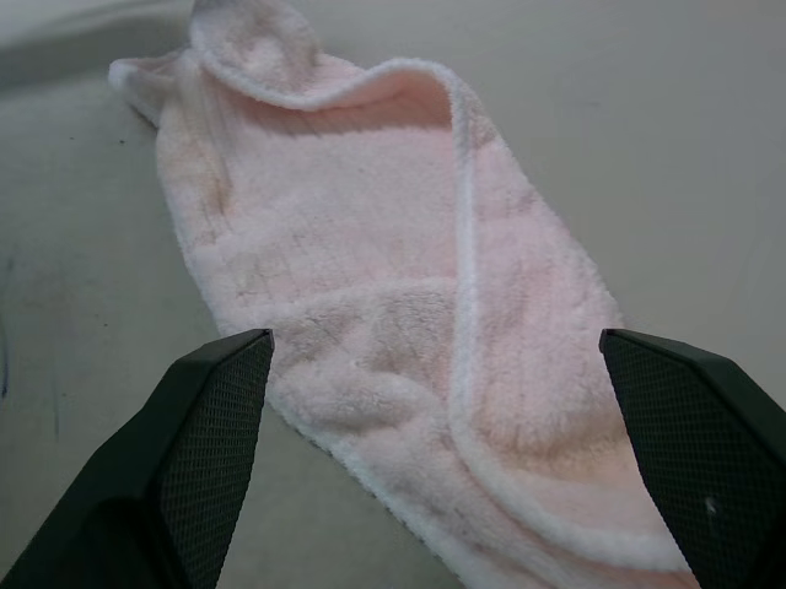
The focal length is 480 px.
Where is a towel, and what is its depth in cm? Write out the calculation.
Pixel: (367, 281)
Endpoints: (279, 413), (557, 216)
Size in the image = √((557 - 279)² + (413 - 216)²) = 341 px
True size ≈ 13.4 cm
Depth = focal length × true size / size in the image = 480 × 13.4 / 341 = 18.9 cm
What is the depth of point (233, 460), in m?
0.079
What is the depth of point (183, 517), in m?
0.062
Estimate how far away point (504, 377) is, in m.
0.156
